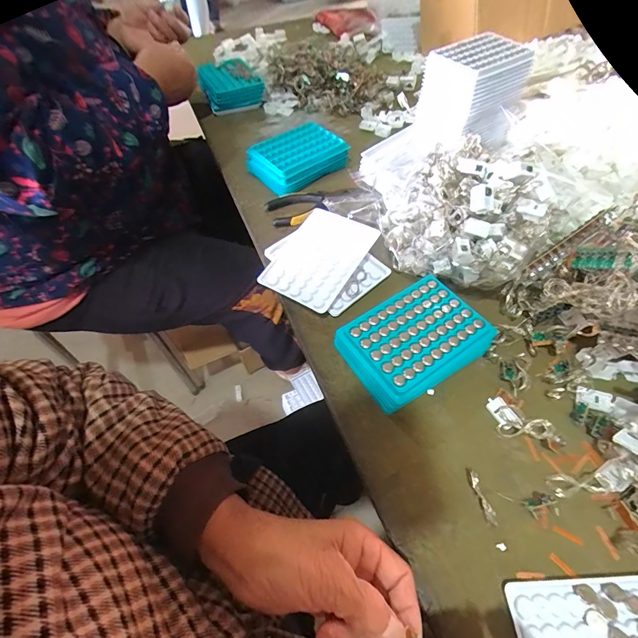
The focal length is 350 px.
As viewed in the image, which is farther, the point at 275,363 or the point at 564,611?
the point at 275,363

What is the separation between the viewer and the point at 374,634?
0.205 m

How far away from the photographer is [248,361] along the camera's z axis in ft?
3.634

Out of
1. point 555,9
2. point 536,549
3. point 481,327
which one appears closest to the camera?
point 536,549

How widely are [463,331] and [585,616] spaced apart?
222mm

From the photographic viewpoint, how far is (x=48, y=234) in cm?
52.0

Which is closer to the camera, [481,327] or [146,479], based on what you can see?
[146,479]

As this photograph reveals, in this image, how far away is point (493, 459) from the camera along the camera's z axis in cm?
30.5

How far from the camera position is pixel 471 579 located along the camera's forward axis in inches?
10.25

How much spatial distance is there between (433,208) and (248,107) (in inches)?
18.68

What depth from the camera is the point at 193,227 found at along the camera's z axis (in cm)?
73.8

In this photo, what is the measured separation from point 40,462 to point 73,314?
1.514ft

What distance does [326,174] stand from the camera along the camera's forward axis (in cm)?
54.3

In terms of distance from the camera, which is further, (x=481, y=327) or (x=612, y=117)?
(x=612, y=117)

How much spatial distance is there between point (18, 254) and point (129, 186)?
0.611ft

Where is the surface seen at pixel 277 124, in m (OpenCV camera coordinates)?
(-0.075, -0.352, 0.637)

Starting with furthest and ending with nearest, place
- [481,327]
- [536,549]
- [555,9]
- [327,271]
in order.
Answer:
[555,9]
[327,271]
[481,327]
[536,549]

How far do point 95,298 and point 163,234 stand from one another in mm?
170

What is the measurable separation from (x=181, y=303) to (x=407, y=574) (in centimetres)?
55.1

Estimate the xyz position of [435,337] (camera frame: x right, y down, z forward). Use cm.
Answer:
(11.2, 1.8, 33.9)

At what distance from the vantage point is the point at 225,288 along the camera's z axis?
65.7 centimetres

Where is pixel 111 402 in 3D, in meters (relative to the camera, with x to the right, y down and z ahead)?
(-0.170, 0.068, 0.288)

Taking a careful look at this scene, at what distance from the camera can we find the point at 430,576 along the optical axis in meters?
0.261
